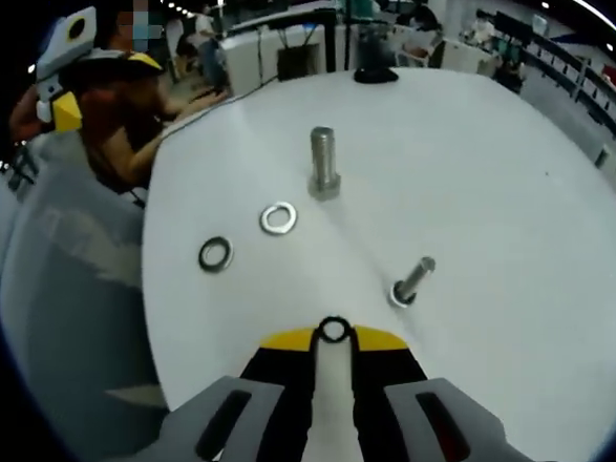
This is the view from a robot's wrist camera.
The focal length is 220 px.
Compute the norm of the vector from the large bolt at pixel (321, 163) to the small washer at pixel (335, 330). Answer: It comes to 13.1 cm.
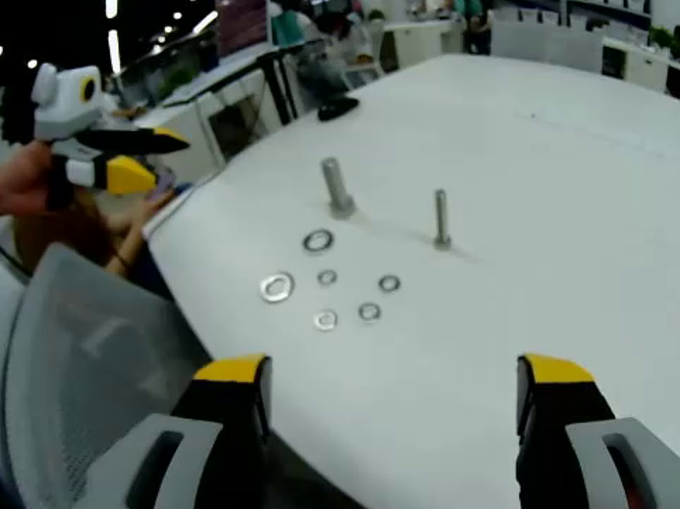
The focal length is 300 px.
Compute the norm of the vector from the washers at pixel (326, 279) to pixel (333, 356). Answer: It comes to 7.9 cm.
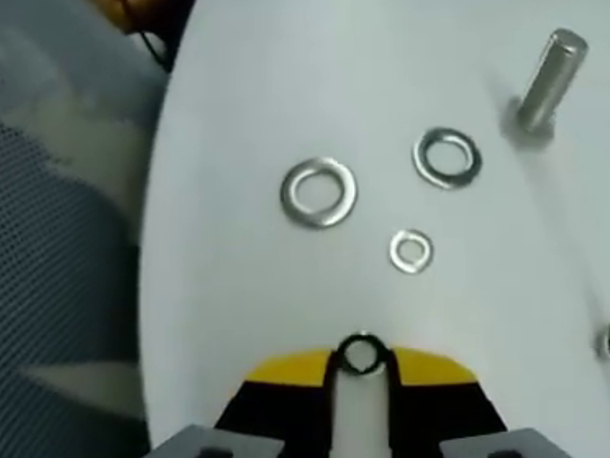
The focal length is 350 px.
Compute the norm of the vector from pixel (366, 291) to the small washer at pixel (363, 353). Answer: It comes to 2.6 cm.
